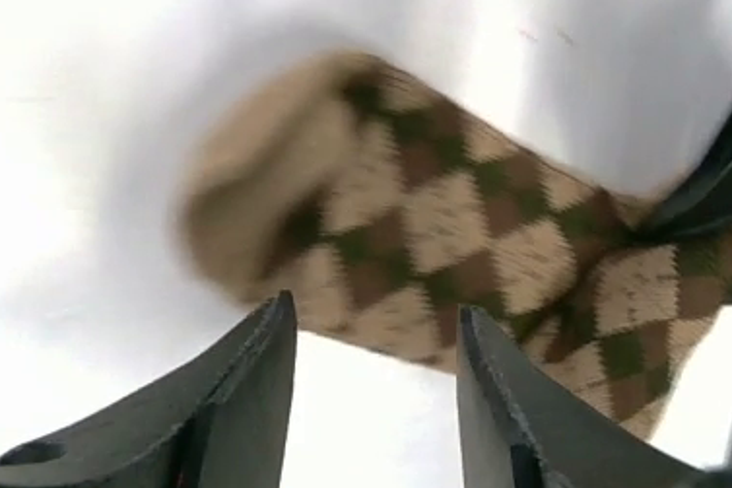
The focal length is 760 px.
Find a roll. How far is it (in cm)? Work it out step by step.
Location: (449, 247)
Opposite edges: (208, 138), (698, 343)
Apparent size = √((698 - 208)² + (343 - 138)²) = 531 px
Physical size ≈ 15.2 cm
Depth = focal length · physical size / apparent size = 760 · 15.2 / 531 = 21.8 cm
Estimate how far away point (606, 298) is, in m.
0.226
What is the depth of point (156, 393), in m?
0.096
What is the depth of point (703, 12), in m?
0.268
